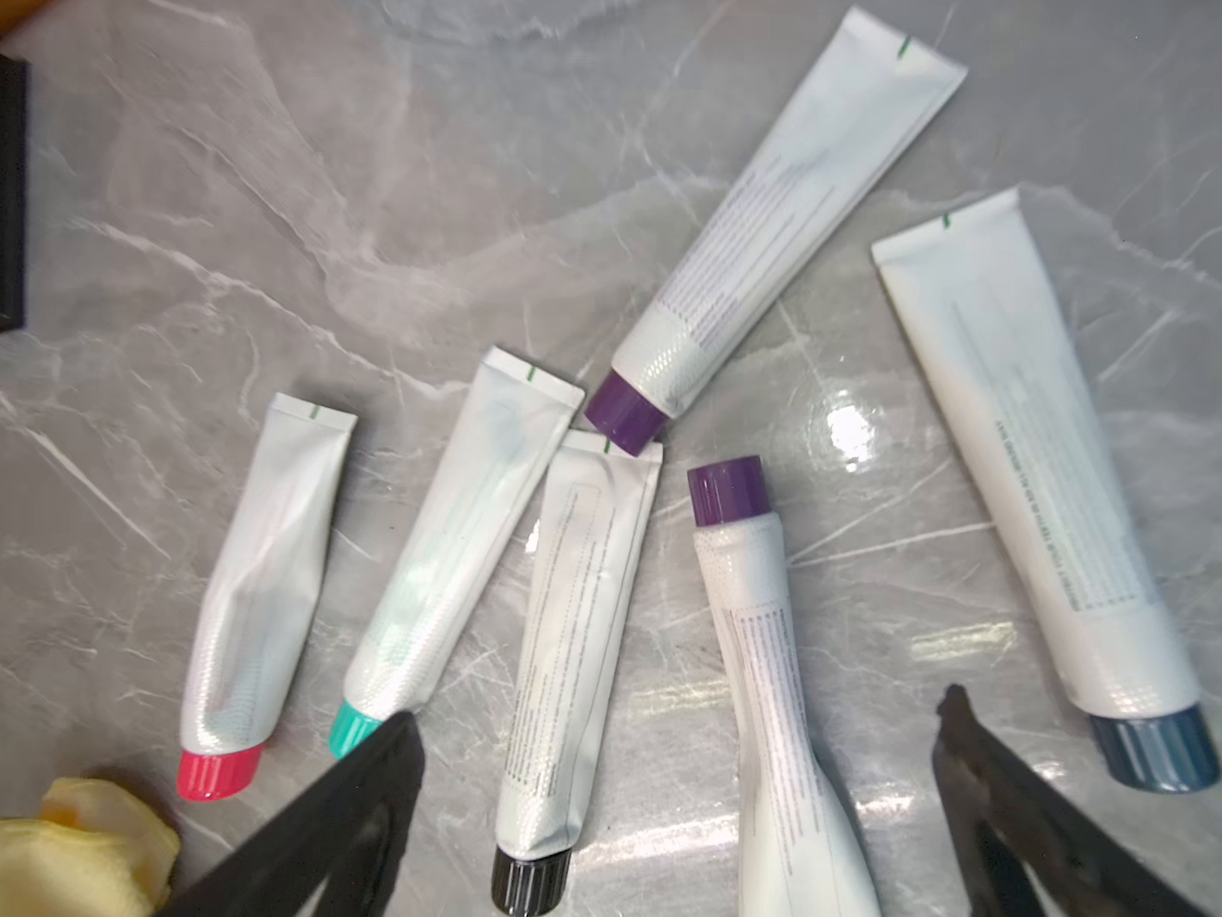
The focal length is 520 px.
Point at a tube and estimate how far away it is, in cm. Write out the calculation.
Location: (876, 85)
Edges: (627, 451), (910, 38)
Size in the image = √((910 − 627)² + (451 − 38)²) = 501 px
Physical size ≈ 17.3 cm
Depth = focal length × physical size / size in the image = 520 × 17.3 / 501 = 18.0 cm
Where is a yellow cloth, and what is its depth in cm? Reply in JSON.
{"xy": [74, 864], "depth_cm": 23.4}
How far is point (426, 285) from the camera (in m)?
0.238
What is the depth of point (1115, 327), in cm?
17.1
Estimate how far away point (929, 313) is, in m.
0.177
